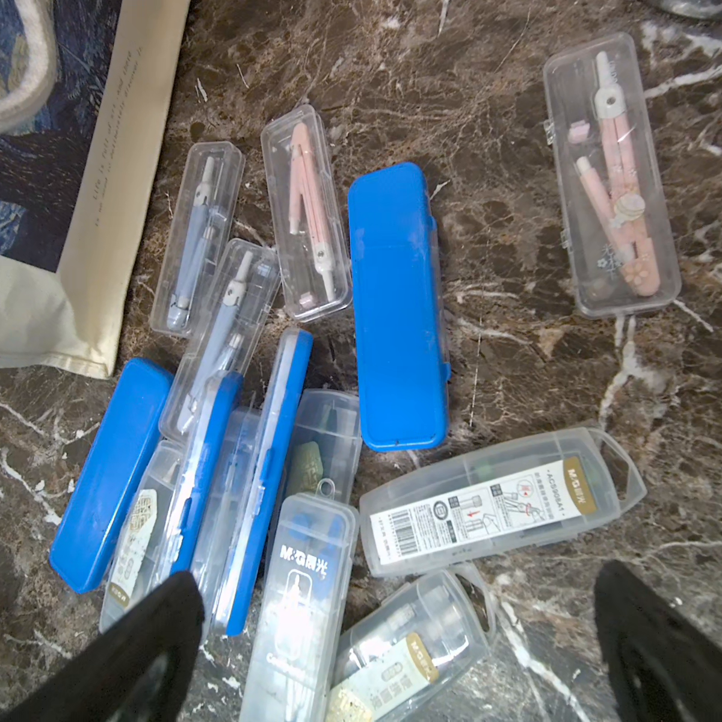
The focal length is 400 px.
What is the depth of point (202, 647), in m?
0.265
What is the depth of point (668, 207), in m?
0.208
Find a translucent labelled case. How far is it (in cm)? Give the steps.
Pixel: (620, 239)
Opposite edges: (584, 45), (632, 312)
Span in pixels = sqrt((632 - 584)**2 + (312 - 45)**2) = 271 px
Actual span ~ 14.2 cm
Depth = focal length * actual span / span in pixels = 400 * 14.2 / 271 = 21.0 cm
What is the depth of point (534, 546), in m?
0.206
